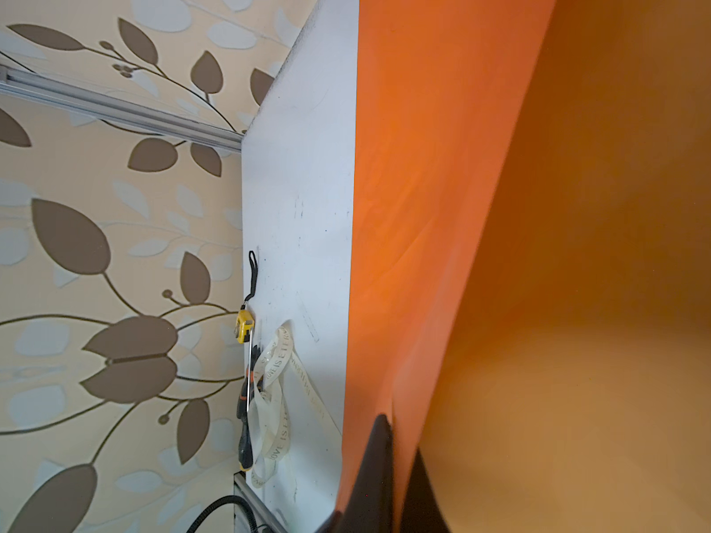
<question>How far off is the surface at column 669, row 173 from the surface at column 315, row 392?</question>
<answer>Approximately 392 mm</answer>
<question>How far into the scene is the surface at column 315, row 392, counting from the camera?</question>
<answer>Approximately 401 mm</answer>
<question>Can you tell how far the surface at column 175, row 483 is from the camera?</question>
<answer>Approximately 649 mm</answer>
<question>I need to know: is the surface at column 212, row 20 over 300 mm from the camera? Return a boolean.</question>
<answer>True</answer>
